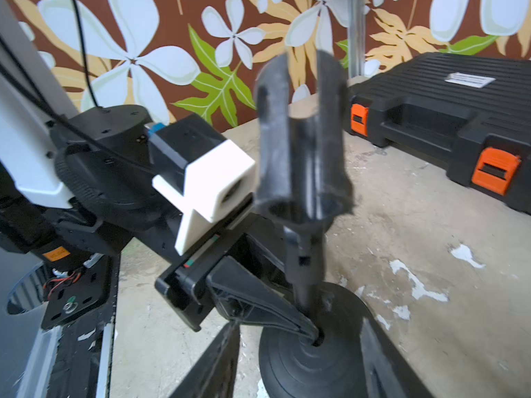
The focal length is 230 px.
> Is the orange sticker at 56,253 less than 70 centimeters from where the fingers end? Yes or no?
yes
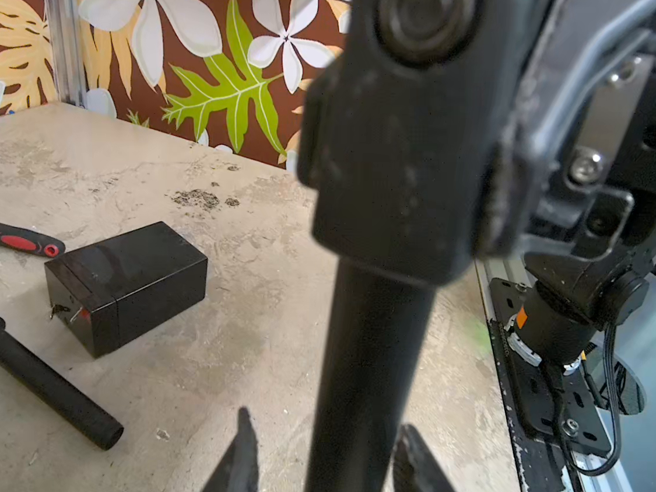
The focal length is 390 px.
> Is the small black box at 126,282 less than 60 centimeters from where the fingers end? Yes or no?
yes
